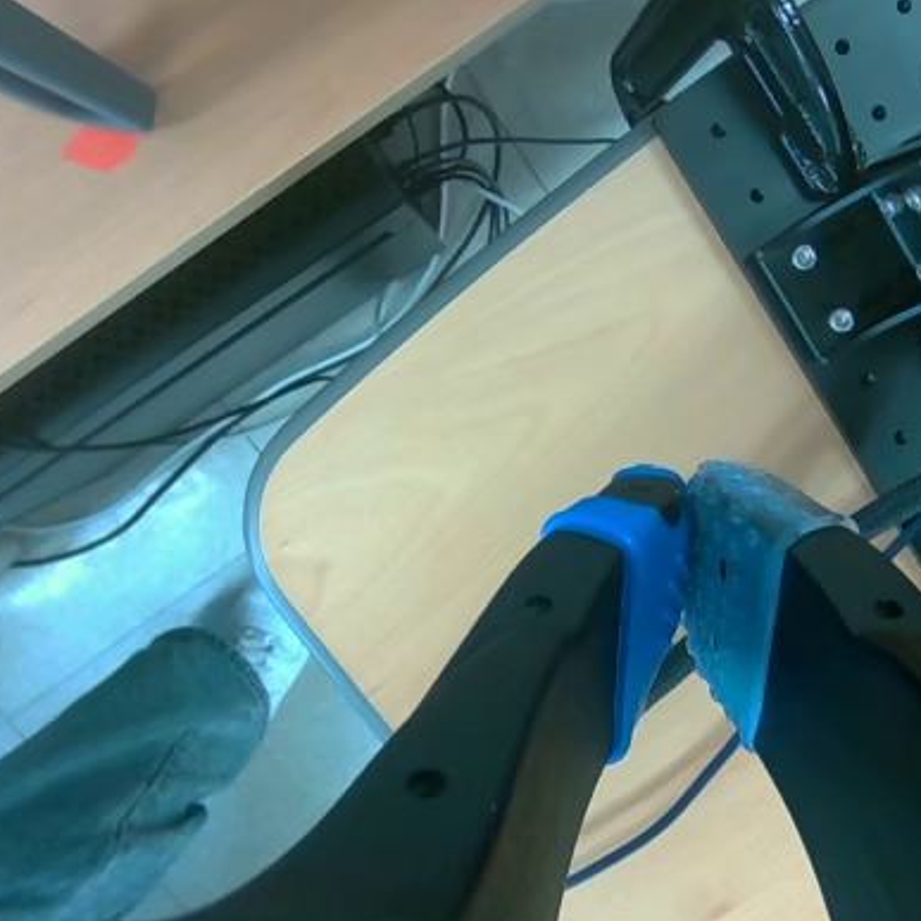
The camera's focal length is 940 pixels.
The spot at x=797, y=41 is 1.5 inches above the table.
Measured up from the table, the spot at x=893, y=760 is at 12.6 inches.
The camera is 15.7 inches above the table.
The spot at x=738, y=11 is 0.8 inches above the table.
